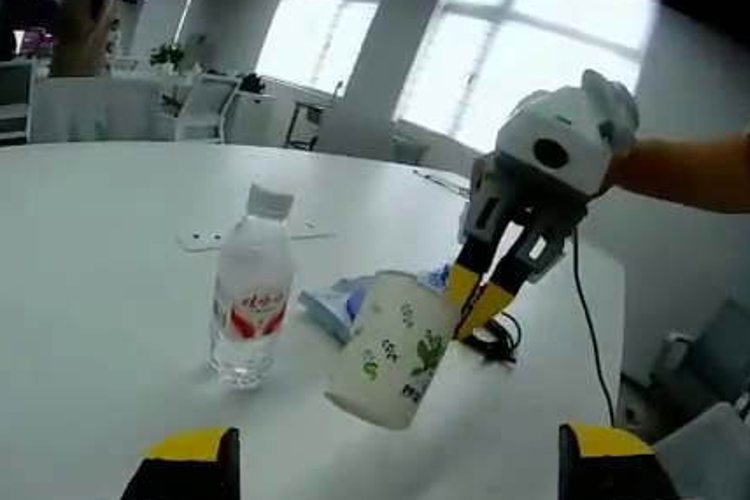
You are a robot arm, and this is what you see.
Width-wise, the paper cup comes in at 53 millimeters.
The estimate for the length of the paper cup is 84 millimeters.
Of the bottle and the paper cup, nearest the camera position is the paper cup.
